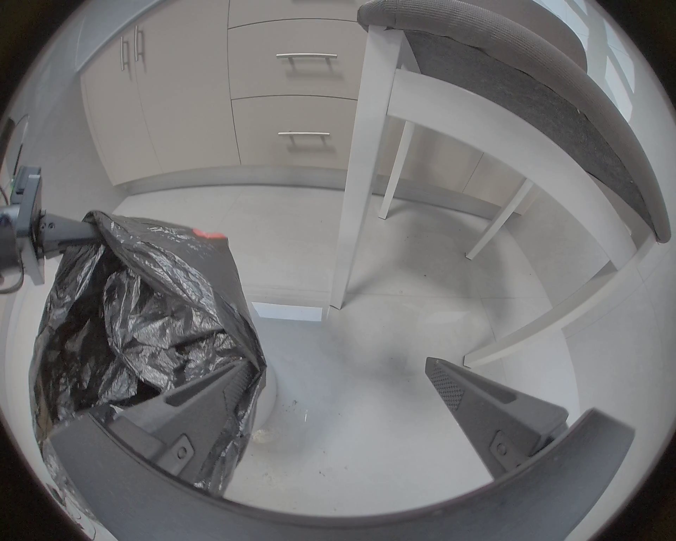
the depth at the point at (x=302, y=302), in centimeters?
Approximately 38.9 cm
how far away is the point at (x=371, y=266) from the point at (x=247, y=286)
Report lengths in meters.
Approximately 0.312 m
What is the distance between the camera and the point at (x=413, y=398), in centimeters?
Approximately 29.3 cm
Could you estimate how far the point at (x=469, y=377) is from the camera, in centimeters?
Approximately 6.1 cm
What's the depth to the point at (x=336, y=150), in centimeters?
Approximately 51.1 cm
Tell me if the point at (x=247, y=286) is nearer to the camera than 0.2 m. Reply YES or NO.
NO
